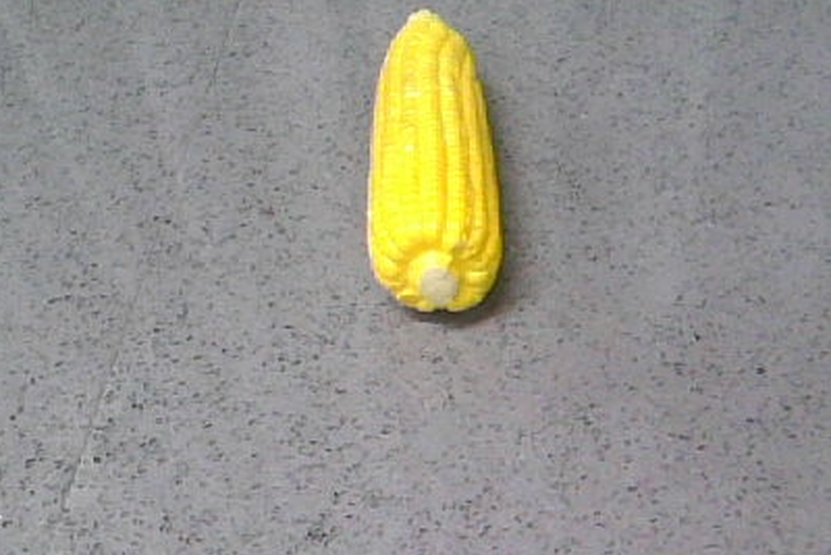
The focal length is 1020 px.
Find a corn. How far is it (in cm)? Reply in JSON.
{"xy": [435, 235], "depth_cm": 35.7}
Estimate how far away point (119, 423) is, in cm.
35.9
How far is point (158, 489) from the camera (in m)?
0.342
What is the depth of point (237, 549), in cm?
32.7
